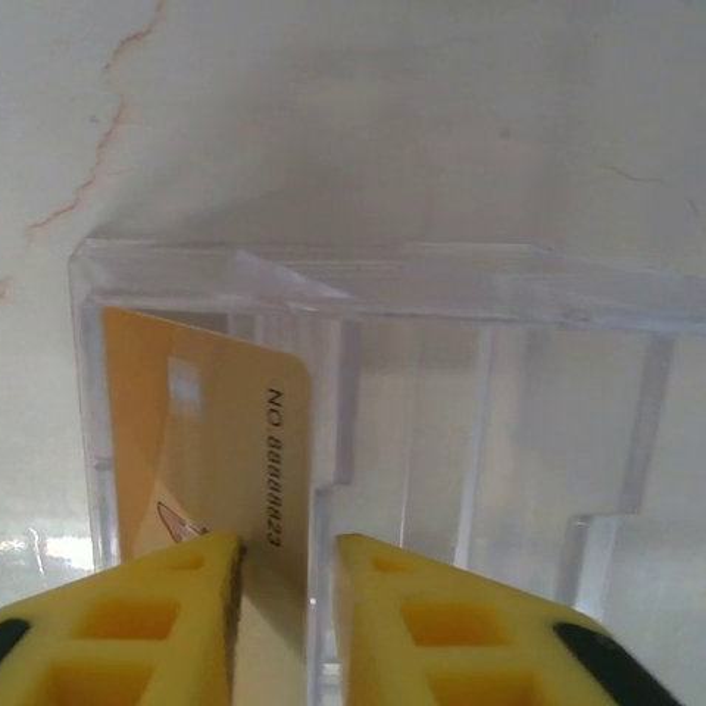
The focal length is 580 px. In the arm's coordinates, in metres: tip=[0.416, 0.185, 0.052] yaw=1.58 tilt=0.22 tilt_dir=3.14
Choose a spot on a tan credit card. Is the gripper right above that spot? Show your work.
Tan credit card: pixel (211, 408)
Going straight down, the gripper lands at: (289, 559)
Offset right in the image ≈ -0.013 m
Offset up in the image ≈ 0.026 m
Image right, in the arm's axes = (cos(yaw), sin(yaw)) = (cos(1.58), sin(1.58)) = (-0.009, 1.000)
Image up, in the arm's axes = (-sin(yaw), cos(yaw)) = (-1.000, -0.009)
Move = offset right × image right + offset up × image up = -0.013 × (-0.009, 1.000) + 0.026 × (-1.000, -0.009) = (-0.026, -0.013) m
Goal = tip + move = (0.416, 0.185) + (-0.026, -0.013) = (0.390, 0.172) m
Length of the move = √((-0.026)² + (-0.013)²) = 0.029 m
Lined up (within 0.02 m)? 0.029 ≥ 0.02, so no
